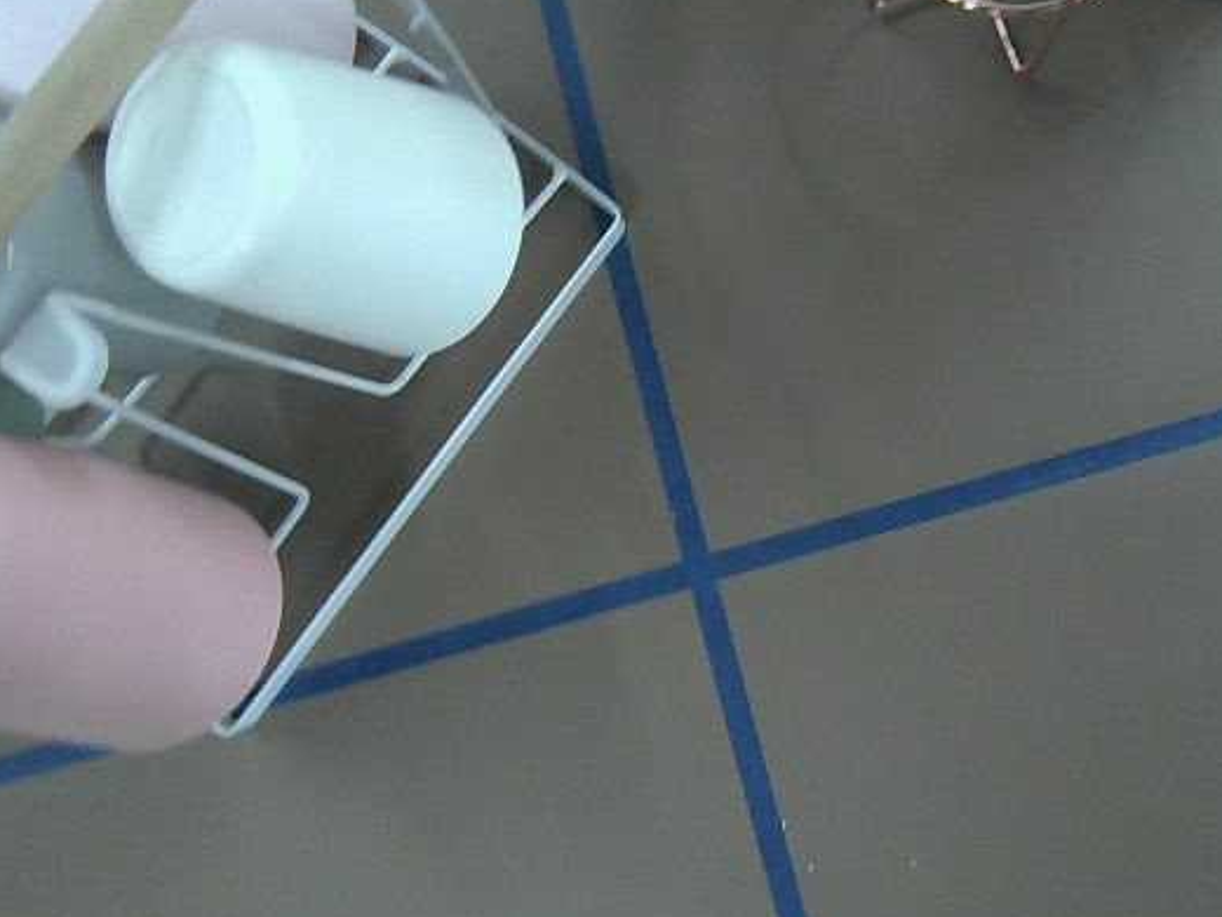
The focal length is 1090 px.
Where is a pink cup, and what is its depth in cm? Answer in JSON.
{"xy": [130, 596], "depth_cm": 28.2}
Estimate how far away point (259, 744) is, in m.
0.387
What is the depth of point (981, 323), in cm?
39.4
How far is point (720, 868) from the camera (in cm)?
37.9
